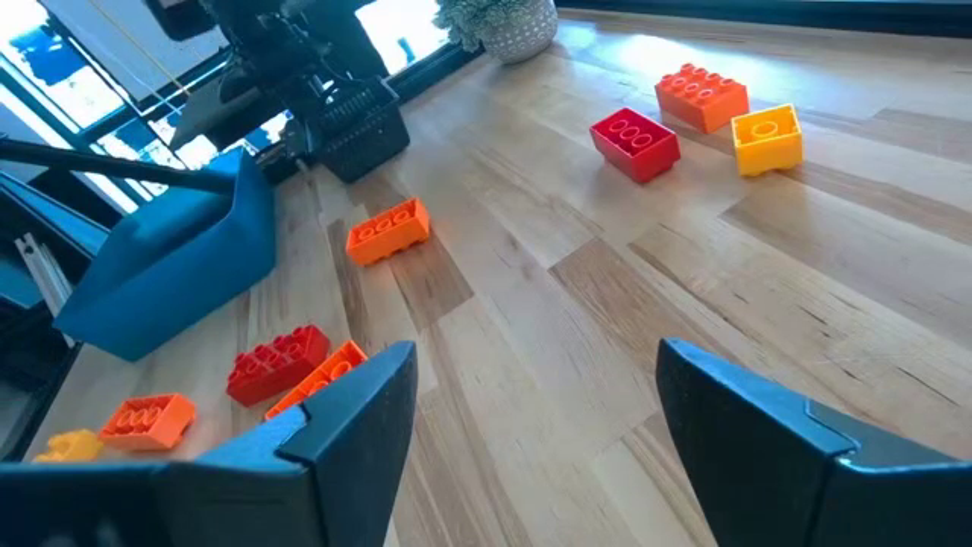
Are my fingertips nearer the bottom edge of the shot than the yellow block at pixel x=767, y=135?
yes
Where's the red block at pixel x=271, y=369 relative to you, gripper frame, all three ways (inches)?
left by 6.1 / down by 4.4 / forward by 6.9
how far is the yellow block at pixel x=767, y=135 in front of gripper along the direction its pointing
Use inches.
7.2
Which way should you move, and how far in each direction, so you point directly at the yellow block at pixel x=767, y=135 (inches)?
right by 5.5 / up by 1.3
